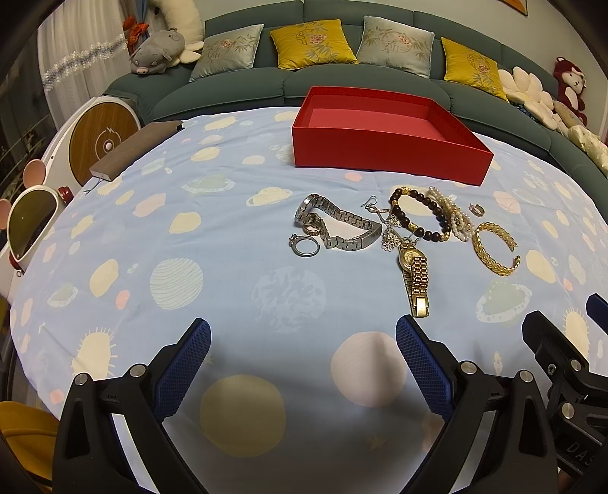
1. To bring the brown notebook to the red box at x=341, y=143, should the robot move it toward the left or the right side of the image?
right
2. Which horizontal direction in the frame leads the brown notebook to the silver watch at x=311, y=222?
right
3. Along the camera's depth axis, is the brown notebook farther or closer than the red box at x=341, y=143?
farther
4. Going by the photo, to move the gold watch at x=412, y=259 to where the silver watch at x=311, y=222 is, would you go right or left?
left
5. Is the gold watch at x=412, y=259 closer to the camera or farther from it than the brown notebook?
closer
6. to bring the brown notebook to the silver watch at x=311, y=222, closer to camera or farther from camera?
closer
